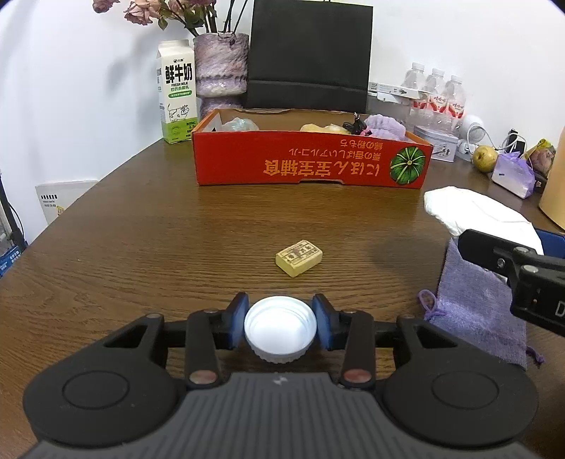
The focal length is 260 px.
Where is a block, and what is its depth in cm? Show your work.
Location: (297, 258)
Opposite edges: (280, 267), (317, 247)
Apparent span = sqrt((317 - 280)^2 + (267 - 247)^2) = 42 px
Actual span ≈ 3.3 cm
Depth = focal length * actual span / apparent span = 260 * 3.3 / 42 = 20.4 cm
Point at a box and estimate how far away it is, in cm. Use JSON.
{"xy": [277, 153], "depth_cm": 30.5}
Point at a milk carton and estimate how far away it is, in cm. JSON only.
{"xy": [175, 54], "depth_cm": 40.7}
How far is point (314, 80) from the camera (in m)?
0.475
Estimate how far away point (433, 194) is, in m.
0.148
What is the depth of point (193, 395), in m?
0.051
